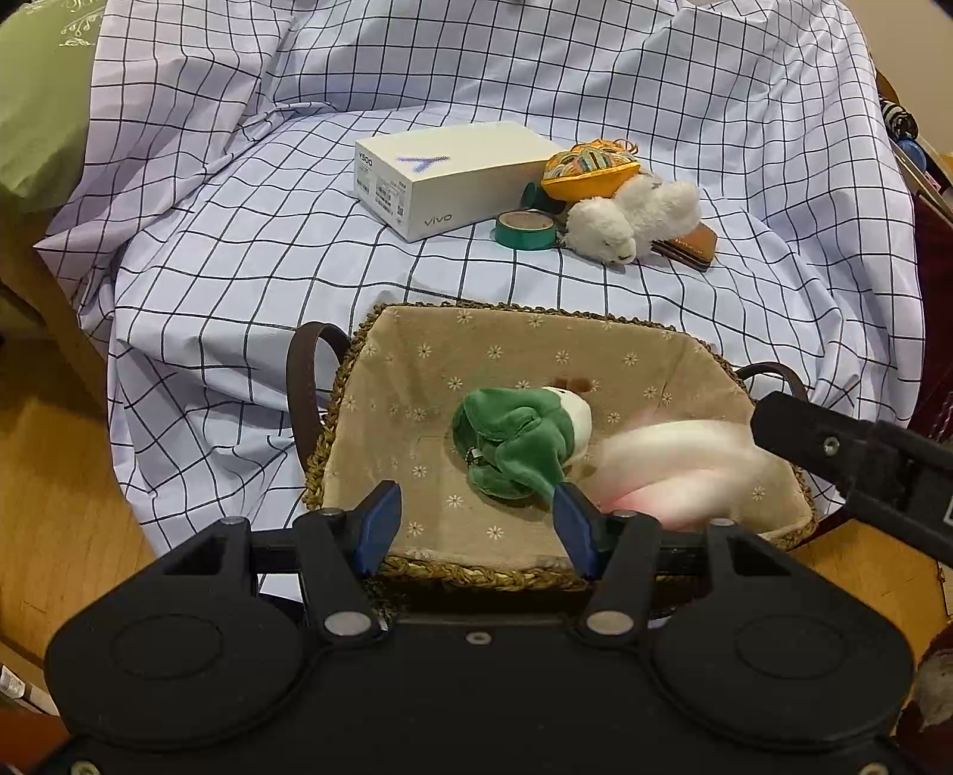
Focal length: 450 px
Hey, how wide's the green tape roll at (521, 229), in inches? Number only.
2
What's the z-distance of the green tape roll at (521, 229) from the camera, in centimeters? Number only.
31
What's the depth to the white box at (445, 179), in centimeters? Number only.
29
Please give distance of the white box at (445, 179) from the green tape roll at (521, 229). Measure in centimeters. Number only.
7
